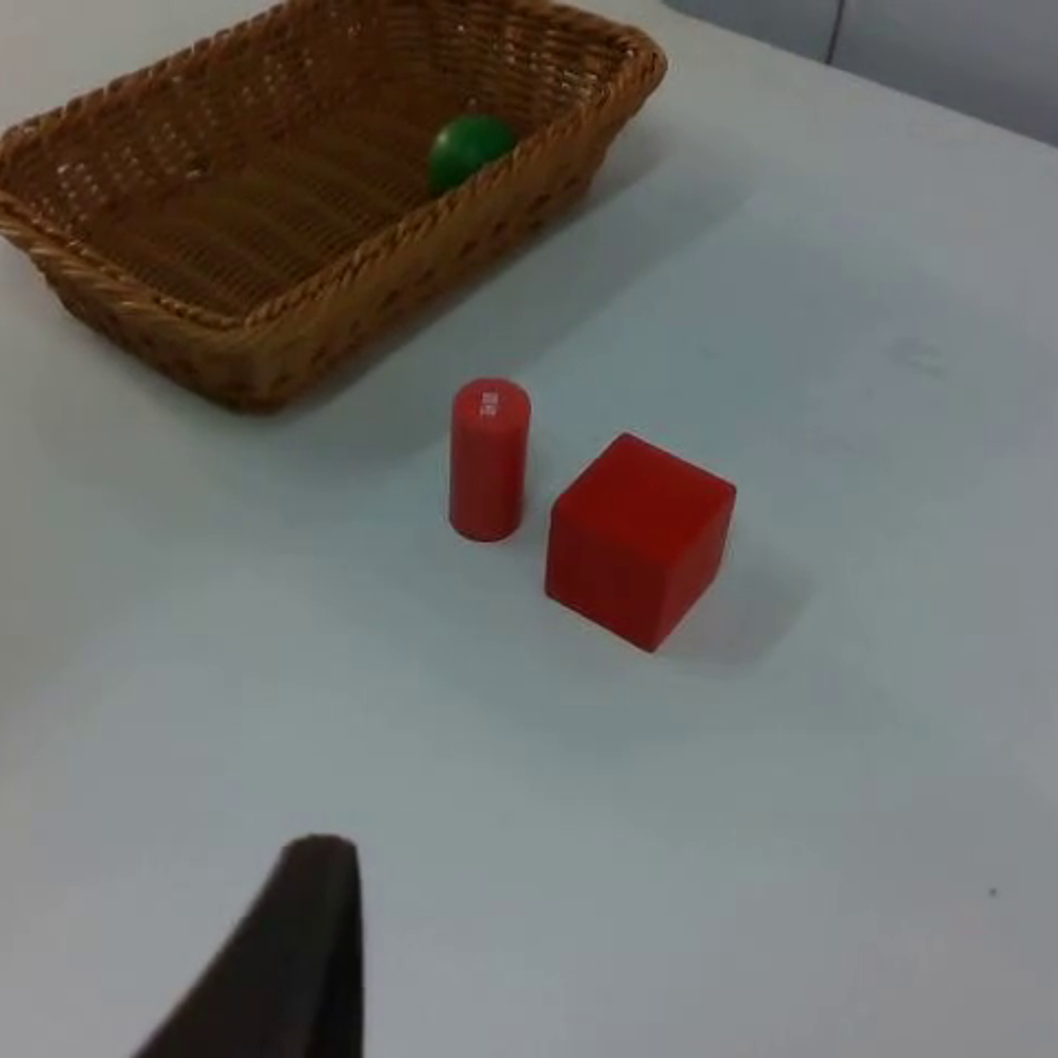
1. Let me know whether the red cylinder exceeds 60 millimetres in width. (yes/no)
No.
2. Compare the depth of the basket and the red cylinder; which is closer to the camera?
It looks like the red cylinder is nearer.
